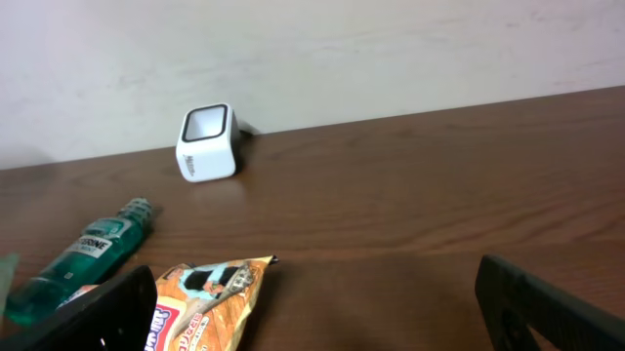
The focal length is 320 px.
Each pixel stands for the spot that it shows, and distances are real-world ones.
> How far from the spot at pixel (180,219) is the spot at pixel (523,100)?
59.6 cm
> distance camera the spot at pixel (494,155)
42.5 cm
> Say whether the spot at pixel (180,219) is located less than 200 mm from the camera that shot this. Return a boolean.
false
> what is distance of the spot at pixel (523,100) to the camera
55.1 cm
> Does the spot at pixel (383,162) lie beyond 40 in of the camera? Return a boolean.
false
